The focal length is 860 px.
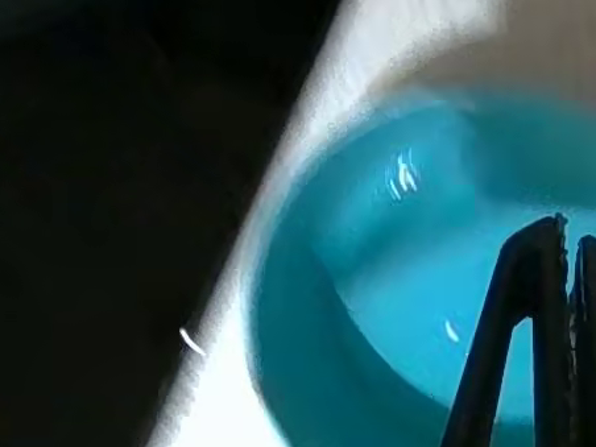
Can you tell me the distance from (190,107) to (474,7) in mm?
87

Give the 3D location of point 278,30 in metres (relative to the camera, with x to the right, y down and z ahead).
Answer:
(-0.004, -0.055, 0.260)

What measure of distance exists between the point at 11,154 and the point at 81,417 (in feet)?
0.26

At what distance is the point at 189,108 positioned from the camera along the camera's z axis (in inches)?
10.41

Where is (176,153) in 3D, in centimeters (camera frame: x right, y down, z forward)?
(-3.4, -2.0, 26.5)

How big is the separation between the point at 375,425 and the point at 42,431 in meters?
0.10

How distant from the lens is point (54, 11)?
10.74 inches

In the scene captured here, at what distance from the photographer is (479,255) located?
234 millimetres

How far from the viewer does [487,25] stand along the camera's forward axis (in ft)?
0.81

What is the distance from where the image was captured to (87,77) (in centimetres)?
27.0

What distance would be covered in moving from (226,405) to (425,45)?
0.12 metres

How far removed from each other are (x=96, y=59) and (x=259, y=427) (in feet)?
0.38

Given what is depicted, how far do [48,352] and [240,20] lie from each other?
0.11m

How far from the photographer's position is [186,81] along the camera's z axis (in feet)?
0.87

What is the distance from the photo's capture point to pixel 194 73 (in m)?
0.26

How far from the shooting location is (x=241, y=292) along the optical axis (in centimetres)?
26.1

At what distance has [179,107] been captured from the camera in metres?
0.27

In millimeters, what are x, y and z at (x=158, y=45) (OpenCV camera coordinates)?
(-38, -51, 266)
